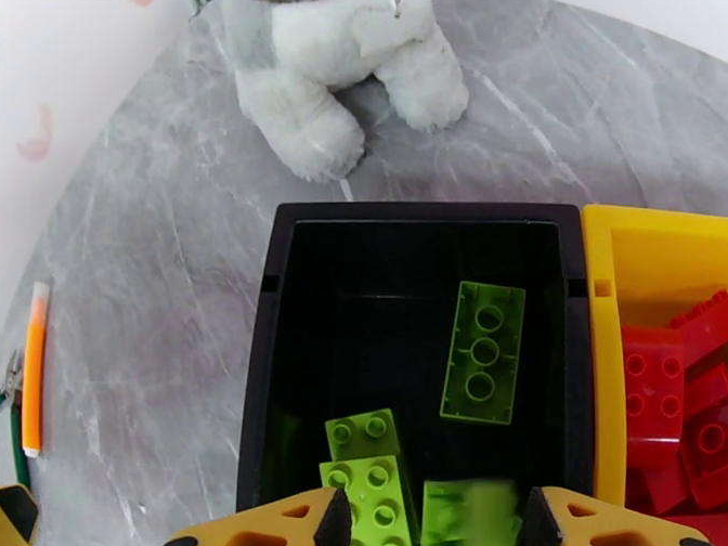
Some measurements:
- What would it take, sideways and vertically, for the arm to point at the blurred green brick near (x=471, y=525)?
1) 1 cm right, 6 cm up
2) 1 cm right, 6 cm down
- 2)
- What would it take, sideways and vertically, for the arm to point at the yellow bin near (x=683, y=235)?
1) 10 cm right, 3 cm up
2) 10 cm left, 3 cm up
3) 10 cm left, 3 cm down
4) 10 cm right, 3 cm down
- 1)
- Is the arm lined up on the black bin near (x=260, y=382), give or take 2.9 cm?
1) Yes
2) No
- 2)
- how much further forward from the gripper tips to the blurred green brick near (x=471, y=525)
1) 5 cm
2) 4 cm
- 2)
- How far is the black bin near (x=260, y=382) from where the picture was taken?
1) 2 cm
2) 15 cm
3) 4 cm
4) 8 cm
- 2)
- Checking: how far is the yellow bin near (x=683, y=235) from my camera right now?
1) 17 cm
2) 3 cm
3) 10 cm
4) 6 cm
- 1)
